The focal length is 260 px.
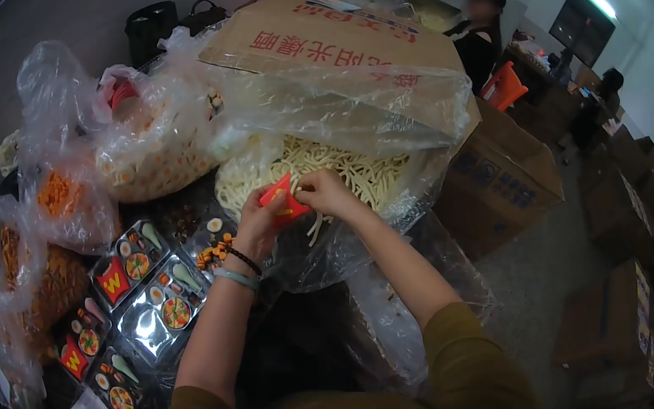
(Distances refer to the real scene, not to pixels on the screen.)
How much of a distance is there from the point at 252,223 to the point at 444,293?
0.992 feet

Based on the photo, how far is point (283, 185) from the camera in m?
0.430

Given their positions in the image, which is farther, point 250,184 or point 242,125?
point 250,184

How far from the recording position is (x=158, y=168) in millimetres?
417

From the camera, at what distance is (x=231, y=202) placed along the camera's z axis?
512mm

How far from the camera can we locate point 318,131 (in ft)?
1.244

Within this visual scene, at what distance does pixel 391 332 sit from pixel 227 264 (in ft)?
1.434

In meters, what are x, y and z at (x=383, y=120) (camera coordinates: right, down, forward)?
(0.086, -0.130, 0.381)

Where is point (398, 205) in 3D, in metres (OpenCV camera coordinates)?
(0.138, 0.002, 0.489)

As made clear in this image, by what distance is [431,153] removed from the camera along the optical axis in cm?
43.8

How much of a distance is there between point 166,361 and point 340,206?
0.413 m

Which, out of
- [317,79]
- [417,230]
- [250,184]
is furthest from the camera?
[417,230]

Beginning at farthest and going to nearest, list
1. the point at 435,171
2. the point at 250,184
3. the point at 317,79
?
1. the point at 250,184
2. the point at 435,171
3. the point at 317,79

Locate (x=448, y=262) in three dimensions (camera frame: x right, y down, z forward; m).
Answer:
(0.408, 0.196, 0.788)

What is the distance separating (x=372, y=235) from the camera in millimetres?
364

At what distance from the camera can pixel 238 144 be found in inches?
19.93

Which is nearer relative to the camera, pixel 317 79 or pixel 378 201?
pixel 317 79

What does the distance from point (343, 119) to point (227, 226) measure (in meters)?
0.303

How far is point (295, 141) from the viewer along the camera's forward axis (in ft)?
1.942

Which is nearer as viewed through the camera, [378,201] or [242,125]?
[242,125]

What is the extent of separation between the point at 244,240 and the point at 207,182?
0.820 feet

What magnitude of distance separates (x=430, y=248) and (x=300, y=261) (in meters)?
0.550

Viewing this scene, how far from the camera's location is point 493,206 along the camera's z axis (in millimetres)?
879
